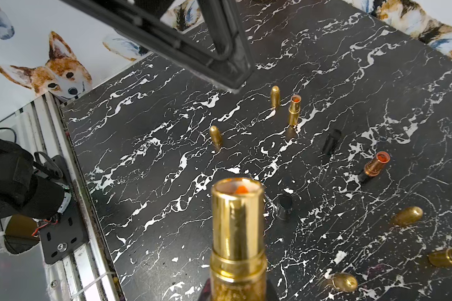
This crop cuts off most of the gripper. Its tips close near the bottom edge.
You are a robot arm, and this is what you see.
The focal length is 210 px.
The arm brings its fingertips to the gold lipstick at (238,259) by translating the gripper 0.1 cm to the left, 3.5 cm up and 1.6 cm back.
